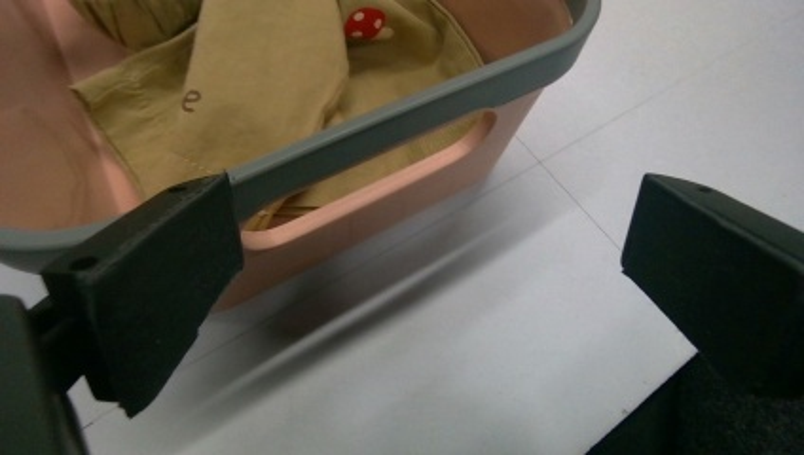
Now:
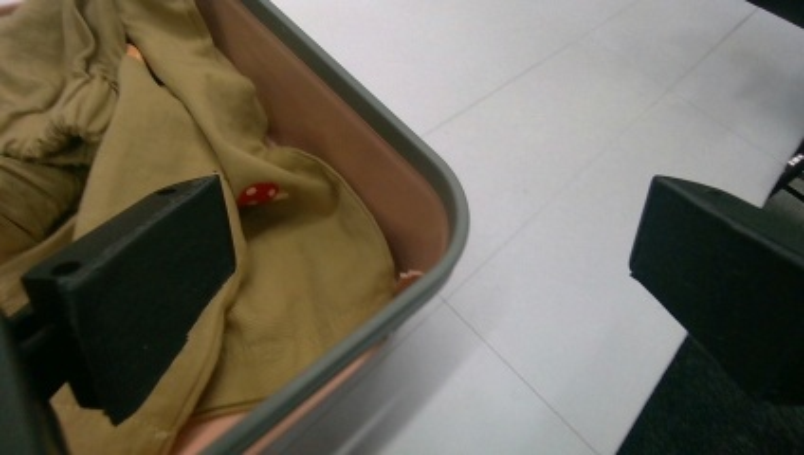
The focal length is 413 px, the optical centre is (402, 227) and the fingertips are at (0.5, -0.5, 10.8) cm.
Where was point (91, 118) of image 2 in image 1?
out of view
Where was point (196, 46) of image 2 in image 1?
out of view
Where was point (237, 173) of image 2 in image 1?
out of view
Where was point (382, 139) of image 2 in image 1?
out of view
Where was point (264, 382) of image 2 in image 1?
[352, 187]
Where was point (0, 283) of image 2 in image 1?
[135, 70]
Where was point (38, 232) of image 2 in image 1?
[167, 30]
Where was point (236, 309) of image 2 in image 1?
[334, 121]
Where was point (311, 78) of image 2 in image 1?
out of view
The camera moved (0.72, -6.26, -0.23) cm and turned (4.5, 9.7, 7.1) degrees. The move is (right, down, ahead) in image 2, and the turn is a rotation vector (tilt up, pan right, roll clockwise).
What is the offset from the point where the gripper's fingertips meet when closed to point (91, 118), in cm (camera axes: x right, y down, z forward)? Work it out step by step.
Same point in image 1: out of view, so can't triangulate
Estimated depth ≈ 17.0 cm
Right of the camera ≈ -12.9 cm
Down from the camera ≈ -4.6 cm
From the fingertips = (right, down, depth) - fingertips = (-12.9, -4.6, 17.0) - (0.5, -0.5, 10.8) = (-13.4, -4.1, 6.2) cm
If I closed now, would that point be between the fingertips? no
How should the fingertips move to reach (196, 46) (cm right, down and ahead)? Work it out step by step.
Same point in image 1: out of view, so can't triangulate
Estimated depth ≈ 22.2 cm
Right of the camera ≈ -11.2 cm
Down from the camera ≈ -9.9 cm
From the fingertips = (right, down, depth) - fingertips = (-11.2, -9.9, 22.2) - (0.5, -0.5, 10.8) = (-11.7, -9.4, 11.4) cm
If I closed now, would that point be between the fingertips? no
